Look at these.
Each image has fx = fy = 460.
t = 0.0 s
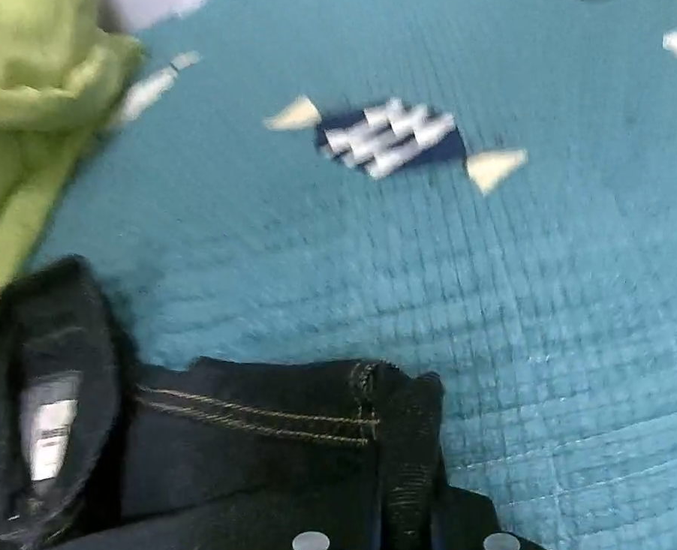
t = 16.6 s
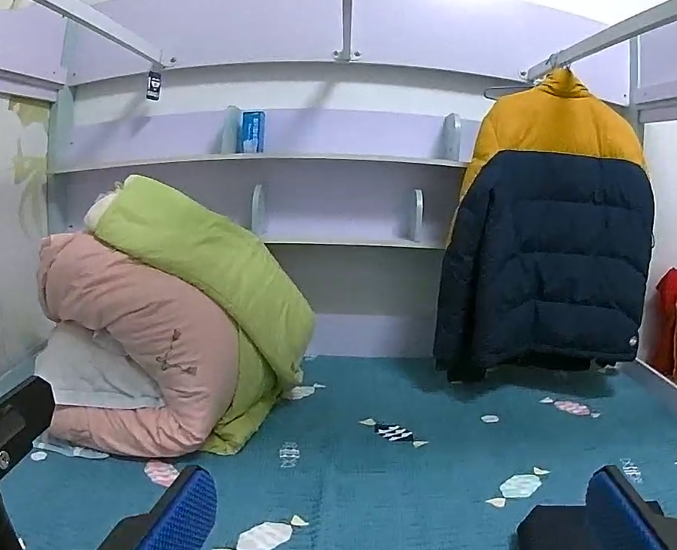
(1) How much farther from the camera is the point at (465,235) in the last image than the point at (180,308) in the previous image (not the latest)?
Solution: 0.817 meters
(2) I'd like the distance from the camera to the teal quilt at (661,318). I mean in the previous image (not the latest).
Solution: 0.160 meters
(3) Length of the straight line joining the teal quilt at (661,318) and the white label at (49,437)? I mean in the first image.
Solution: 0.319 meters
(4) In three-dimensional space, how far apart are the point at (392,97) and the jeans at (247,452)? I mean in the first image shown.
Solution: 0.234 meters
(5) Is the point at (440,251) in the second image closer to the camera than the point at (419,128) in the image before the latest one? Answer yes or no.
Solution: no
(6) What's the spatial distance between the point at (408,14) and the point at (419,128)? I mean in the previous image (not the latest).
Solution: 0.174 meters
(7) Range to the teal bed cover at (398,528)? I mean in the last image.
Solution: 0.688 meters
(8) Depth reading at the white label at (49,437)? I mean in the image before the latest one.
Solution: 0.218 meters
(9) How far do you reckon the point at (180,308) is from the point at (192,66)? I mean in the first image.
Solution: 0.311 meters
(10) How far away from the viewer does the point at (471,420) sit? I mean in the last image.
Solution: 1.061 meters
